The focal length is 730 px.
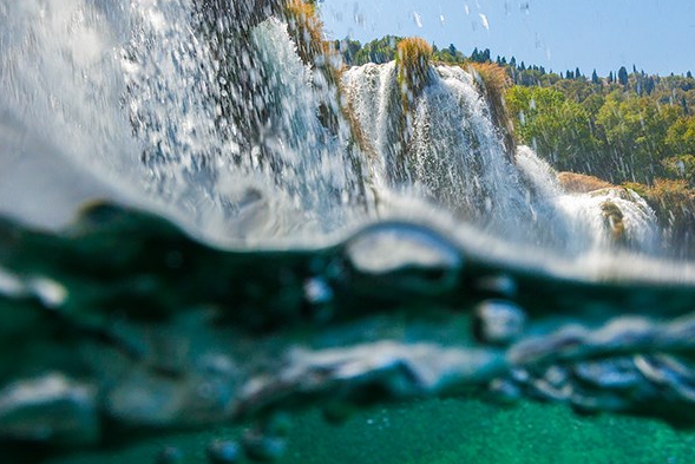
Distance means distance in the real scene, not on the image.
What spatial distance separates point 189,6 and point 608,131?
2961cm

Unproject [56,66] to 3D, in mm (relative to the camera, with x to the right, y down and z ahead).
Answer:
(-3022, -1739, 7773)

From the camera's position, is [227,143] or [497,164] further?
[497,164]

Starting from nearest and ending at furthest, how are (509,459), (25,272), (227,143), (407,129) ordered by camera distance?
(25,272) → (509,459) → (227,143) → (407,129)

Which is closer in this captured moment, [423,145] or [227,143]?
[227,143]

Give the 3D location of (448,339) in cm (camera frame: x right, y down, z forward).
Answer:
(39, 41, 283)

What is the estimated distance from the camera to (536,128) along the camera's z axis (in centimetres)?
3358

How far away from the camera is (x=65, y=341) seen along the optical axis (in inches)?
94.5

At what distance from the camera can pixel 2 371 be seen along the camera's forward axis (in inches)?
93.8

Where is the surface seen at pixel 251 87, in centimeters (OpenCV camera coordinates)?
(-124, -191, 967)

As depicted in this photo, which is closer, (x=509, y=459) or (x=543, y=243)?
(x=543, y=243)

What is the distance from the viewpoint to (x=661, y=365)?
10.7 feet

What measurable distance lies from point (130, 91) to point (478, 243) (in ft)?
22.4

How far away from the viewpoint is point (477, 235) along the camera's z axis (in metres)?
2.64

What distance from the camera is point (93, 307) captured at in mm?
2378

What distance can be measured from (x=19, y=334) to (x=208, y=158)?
717 cm

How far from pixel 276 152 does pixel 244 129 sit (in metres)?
0.60

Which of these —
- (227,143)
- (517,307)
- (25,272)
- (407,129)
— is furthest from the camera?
(407,129)

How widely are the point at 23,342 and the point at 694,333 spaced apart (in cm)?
253

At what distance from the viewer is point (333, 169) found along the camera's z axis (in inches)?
405

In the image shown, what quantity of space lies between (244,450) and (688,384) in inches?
84.9

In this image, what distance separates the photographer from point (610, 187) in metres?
17.8

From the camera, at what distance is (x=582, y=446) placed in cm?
437
